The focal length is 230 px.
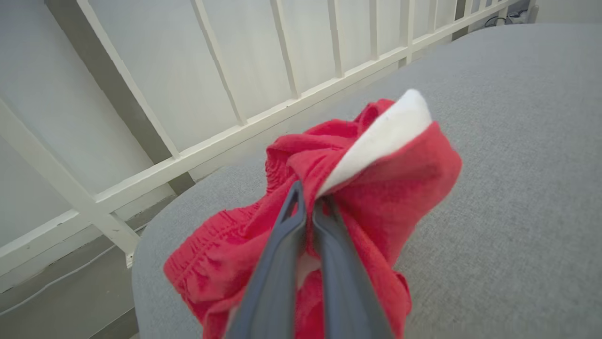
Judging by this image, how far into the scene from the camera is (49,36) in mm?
402

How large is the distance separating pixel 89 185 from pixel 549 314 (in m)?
0.680

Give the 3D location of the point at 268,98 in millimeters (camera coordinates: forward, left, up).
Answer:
(640, 89, 198)

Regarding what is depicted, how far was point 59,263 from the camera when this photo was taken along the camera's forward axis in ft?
1.682

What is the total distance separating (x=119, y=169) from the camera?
1.633 ft

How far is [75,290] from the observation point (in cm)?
45.4

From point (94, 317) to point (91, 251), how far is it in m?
0.150

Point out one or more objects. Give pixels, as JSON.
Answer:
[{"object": "seat", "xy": [517, 165]}, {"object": "white railing", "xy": [212, 141]}]

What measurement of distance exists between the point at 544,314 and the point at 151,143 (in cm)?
61.9

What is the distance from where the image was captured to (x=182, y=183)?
0.628 m

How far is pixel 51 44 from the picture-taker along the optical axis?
405mm

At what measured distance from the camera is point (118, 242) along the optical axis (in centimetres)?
53.2

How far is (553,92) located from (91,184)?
760 mm

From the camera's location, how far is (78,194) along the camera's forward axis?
0.462 metres

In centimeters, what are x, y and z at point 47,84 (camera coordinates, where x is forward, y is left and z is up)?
(41.4, 48.7, 16.6)
